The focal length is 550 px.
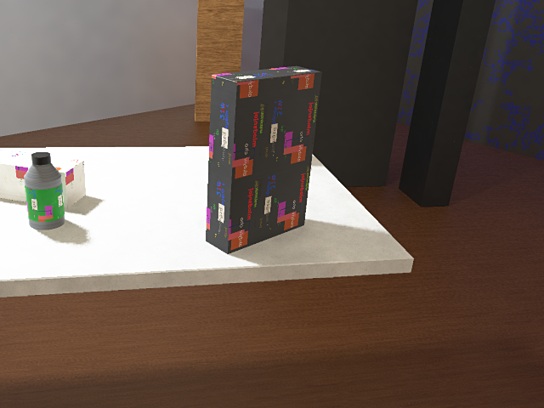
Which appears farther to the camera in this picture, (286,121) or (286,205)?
(286,205)

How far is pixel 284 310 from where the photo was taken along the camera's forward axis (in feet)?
6.671

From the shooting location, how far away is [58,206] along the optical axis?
911 millimetres

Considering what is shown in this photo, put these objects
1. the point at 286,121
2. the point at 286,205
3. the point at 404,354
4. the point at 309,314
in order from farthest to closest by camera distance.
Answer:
the point at 309,314, the point at 404,354, the point at 286,205, the point at 286,121

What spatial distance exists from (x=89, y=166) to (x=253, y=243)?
1.581 feet

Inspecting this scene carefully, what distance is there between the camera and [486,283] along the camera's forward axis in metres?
2.343

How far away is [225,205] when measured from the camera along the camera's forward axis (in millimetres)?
859

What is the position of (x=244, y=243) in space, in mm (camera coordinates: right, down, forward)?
(-45, 65, 906)

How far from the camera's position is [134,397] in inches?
61.85

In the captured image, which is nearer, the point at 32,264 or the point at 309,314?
the point at 32,264

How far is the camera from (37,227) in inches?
35.74

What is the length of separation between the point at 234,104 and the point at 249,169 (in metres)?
0.111

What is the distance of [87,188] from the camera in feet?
3.560

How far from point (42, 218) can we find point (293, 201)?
1.383 ft

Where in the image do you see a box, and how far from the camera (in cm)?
(10, 170), 98.2 cm

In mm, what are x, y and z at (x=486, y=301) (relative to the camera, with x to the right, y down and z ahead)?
(841, 382, 2214)

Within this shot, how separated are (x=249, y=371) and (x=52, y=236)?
0.989m

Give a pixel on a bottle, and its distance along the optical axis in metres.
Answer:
(44, 193), 0.886 metres

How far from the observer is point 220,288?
2.132m
